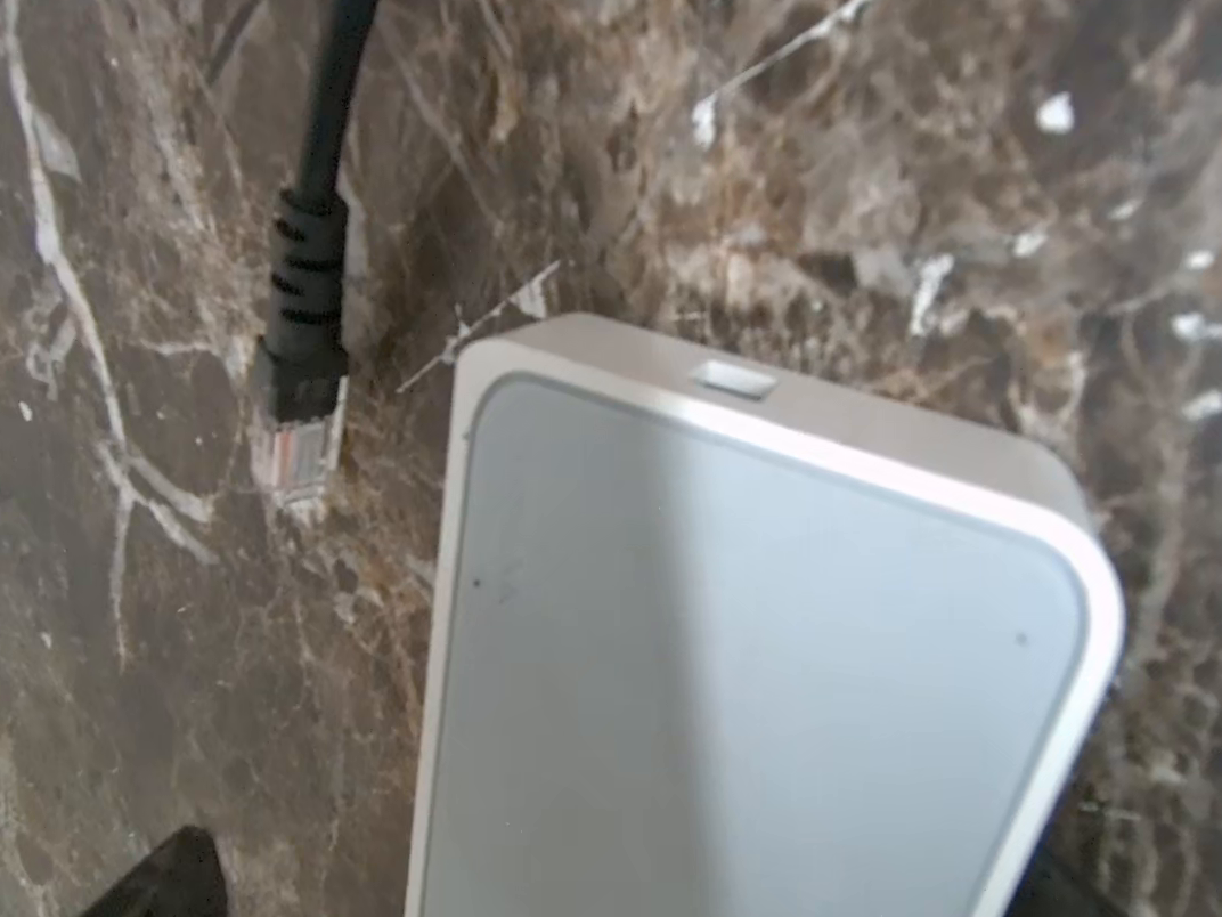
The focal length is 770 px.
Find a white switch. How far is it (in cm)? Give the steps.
Position in the image: (741, 699)
Edge pixels: (427, 703), (1073, 763)
Apparent span = √((1073 - 427)² + (763 - 703)²) = 649 px
True span ≈ 7.4 cm
Depth = focal length × true span / apparent span = 770 × 7.4 / 649 = 8.8 cm
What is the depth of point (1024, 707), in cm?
7.1
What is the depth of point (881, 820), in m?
0.08
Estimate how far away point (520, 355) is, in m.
0.08
